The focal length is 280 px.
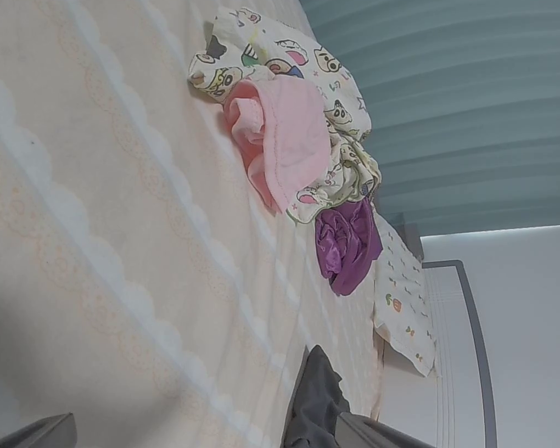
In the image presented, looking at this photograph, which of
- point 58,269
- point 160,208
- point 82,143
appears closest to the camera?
point 58,269

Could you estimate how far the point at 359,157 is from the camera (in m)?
0.42

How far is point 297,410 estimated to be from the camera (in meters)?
0.27

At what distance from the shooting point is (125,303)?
4.68 inches

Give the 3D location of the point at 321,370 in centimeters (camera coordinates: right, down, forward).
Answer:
(5.7, 17.2, 31.9)

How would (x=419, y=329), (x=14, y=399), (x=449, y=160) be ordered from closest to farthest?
(x=14, y=399)
(x=419, y=329)
(x=449, y=160)

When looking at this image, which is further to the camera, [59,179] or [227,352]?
[227,352]

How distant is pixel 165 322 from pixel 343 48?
63.58 inches

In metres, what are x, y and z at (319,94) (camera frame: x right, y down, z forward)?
(0.044, -0.132, 0.294)

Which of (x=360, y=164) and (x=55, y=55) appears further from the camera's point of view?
(x=360, y=164)

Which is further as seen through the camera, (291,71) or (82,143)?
(291,71)

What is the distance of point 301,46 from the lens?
0.34 m

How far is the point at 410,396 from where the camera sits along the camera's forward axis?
932mm

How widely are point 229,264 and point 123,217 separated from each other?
9.7cm

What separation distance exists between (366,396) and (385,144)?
1291 millimetres

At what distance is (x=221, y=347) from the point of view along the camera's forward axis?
184 mm

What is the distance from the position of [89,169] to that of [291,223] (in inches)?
10.14

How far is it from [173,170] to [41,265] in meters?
0.10

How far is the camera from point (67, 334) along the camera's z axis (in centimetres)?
8.7

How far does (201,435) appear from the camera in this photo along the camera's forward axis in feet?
0.48

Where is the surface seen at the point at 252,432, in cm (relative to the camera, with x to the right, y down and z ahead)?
(-1.5, 17.5, 20.1)

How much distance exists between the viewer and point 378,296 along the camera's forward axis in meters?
0.97

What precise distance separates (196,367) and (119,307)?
69 mm
